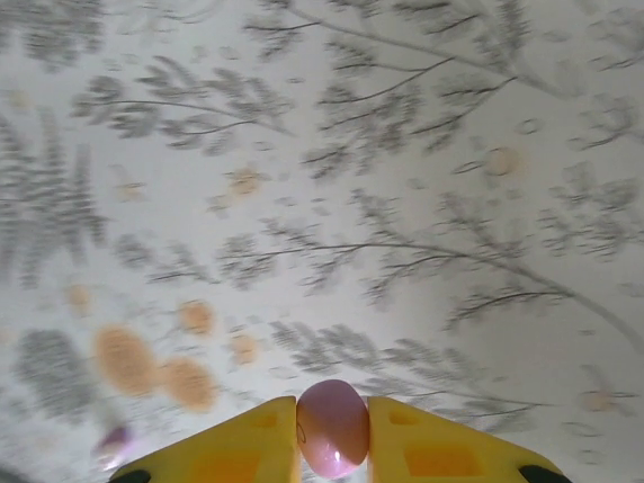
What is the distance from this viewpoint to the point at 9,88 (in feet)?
0.704

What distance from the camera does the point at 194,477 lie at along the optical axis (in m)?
0.065

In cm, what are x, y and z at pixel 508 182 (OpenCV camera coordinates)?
(6.2, -1.9, 14.5)

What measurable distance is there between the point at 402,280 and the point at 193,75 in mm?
116

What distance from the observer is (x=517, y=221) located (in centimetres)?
14.6

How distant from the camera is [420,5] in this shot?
0.468 ft

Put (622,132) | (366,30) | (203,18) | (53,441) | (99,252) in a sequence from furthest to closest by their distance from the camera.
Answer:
(53,441), (99,252), (203,18), (366,30), (622,132)

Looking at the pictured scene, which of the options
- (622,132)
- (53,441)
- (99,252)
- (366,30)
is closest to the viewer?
(622,132)

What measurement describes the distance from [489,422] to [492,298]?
0.050 m

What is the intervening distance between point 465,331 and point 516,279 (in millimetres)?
27

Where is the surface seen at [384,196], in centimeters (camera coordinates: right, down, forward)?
(2.3, -1.6, 16.0)

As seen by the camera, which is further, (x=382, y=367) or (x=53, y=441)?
(x=53, y=441)

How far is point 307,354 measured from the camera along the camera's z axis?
18.7 centimetres

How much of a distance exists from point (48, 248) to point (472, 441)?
233mm

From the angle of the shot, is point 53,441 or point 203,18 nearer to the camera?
point 203,18

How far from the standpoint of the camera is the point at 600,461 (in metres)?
0.153

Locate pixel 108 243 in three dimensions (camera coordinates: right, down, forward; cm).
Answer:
(-10.4, 0.1, 21.4)

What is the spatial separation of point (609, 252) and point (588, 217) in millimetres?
13

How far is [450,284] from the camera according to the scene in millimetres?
159

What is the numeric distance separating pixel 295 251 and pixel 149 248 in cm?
7.5

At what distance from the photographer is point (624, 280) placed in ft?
0.453

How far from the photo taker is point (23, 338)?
0.254 m

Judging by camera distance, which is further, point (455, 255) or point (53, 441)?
point (53, 441)
